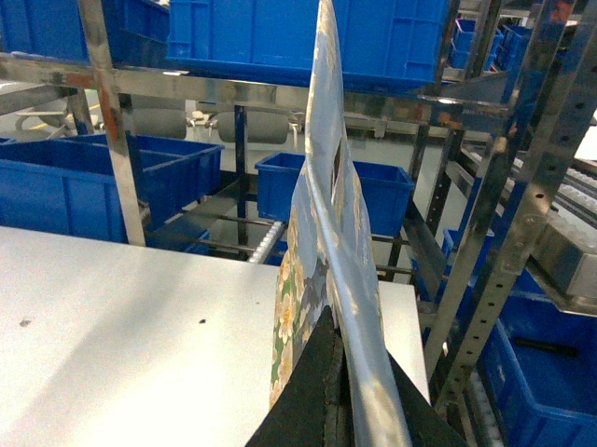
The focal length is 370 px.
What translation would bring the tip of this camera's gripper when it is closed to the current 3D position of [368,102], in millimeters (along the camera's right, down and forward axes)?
(88, -219, 456)

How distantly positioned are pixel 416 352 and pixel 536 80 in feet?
1.437

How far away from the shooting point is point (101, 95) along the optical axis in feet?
1.993

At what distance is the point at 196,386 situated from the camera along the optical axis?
50.1cm

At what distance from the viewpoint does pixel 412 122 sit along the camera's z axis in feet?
1.841

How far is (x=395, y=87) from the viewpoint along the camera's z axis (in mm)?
576

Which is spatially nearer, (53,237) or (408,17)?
(408,17)

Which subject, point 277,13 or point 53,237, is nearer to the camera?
point 277,13

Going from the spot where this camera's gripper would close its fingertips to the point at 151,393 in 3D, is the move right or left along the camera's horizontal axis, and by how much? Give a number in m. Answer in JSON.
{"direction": "left", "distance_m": 0.207}

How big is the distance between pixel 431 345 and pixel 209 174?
87.2 cm

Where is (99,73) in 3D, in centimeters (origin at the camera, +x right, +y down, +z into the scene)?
(-32.3, -25.6, 59.0)

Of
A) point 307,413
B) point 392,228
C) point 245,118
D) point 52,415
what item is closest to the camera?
point 307,413

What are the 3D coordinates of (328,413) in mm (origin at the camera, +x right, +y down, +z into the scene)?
(4, 31, 64)

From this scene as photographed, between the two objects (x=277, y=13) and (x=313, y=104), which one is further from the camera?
(x=277, y=13)

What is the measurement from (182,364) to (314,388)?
516 mm

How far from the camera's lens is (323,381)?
7.0 cm

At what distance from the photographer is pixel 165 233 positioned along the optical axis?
33.86 inches

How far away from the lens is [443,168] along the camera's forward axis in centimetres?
116.3

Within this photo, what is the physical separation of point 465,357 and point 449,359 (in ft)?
0.152

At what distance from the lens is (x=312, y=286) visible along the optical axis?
0.128 m

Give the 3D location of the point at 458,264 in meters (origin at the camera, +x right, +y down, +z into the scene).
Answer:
(0.287, 0.058, 0.694)

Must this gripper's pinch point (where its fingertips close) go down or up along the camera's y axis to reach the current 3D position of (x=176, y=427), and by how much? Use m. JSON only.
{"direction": "down", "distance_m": 0.211}

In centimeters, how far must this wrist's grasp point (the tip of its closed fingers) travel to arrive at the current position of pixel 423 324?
73.2

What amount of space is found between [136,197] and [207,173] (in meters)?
0.563

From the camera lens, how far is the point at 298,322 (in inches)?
5.83

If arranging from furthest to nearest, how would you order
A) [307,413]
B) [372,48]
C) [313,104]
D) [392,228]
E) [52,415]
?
[392,228], [372,48], [52,415], [313,104], [307,413]

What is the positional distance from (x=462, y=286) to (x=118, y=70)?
0.704 m
